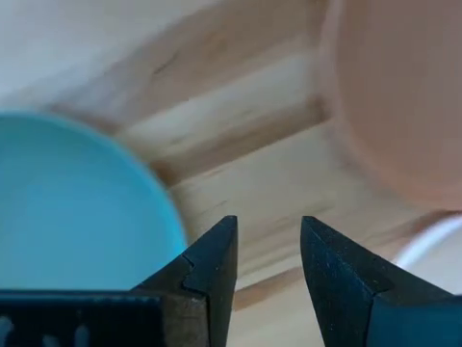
Query: 40 mm forward along the gripper axis — would that still leave it short of the sage plate at (31, 201)?
Result: yes
Query: which direction should the robot hand go, and how much, to face the brown plate at (435, 96) straight on
Report lengths in millimetres.
Result: right 112 mm and up 35 mm
Query: Given the gripper's current pointing direction, how far ahead of the fingertips is the brown plate at (435, 96) in millimetres?
Result: about 108 mm
